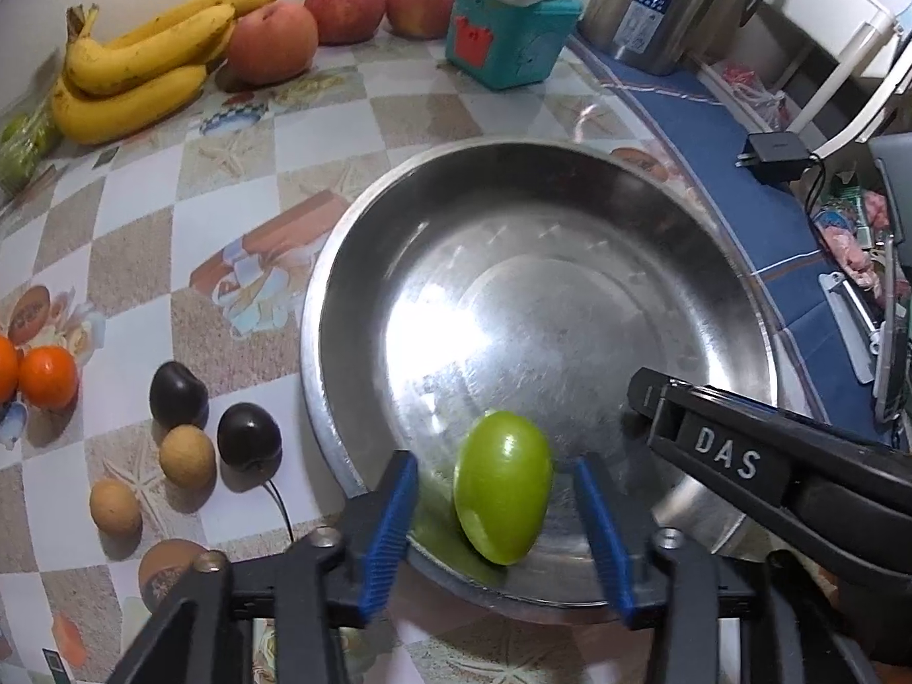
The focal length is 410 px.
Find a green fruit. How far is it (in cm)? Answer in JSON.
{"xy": [501, 488], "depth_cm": 13.3}
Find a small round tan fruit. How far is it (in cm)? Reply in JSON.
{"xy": [186, 453], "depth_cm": 11.8}
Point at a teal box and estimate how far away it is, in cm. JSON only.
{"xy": [505, 43], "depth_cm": 22.5}
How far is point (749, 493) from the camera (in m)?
0.069
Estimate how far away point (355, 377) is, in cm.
14.9
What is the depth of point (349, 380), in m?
0.146
